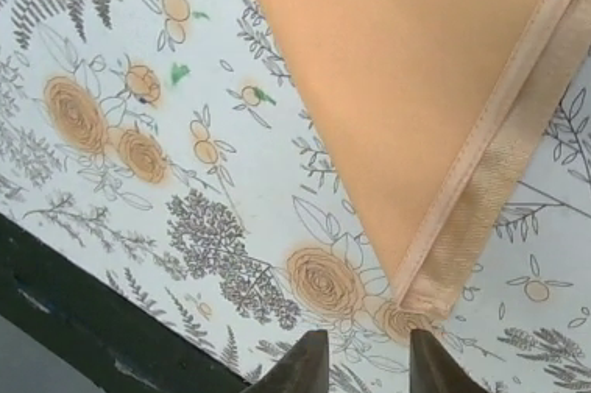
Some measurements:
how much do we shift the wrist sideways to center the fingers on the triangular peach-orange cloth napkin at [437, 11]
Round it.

Centering the tool tip on the triangular peach-orange cloth napkin calls for a sideways translation of 2 cm right.

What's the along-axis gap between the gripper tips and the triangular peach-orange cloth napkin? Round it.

Projected onto the approach axis, the distance from the fingertips to the triangular peach-orange cloth napkin comes to 10 cm.

